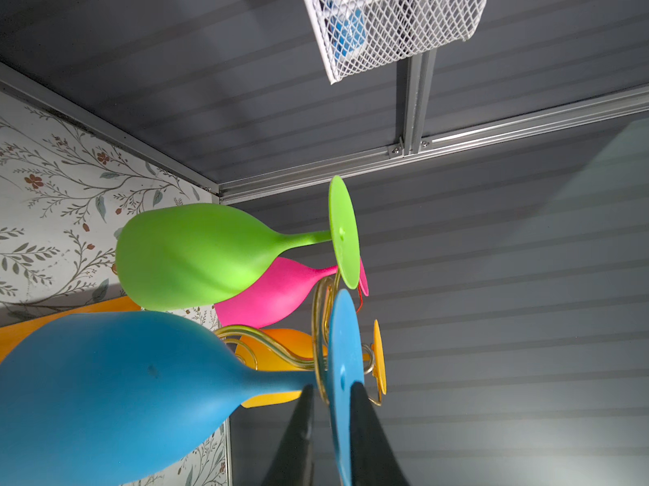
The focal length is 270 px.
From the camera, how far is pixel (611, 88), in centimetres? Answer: 47.8 centimetres
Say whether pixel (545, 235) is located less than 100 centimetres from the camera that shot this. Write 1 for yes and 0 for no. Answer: 1
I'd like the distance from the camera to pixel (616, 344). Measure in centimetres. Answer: 46.2 centimetres
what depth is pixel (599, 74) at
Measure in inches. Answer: 17.2 inches
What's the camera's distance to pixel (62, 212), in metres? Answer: 0.334 metres
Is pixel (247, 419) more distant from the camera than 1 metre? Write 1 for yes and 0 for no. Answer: 0
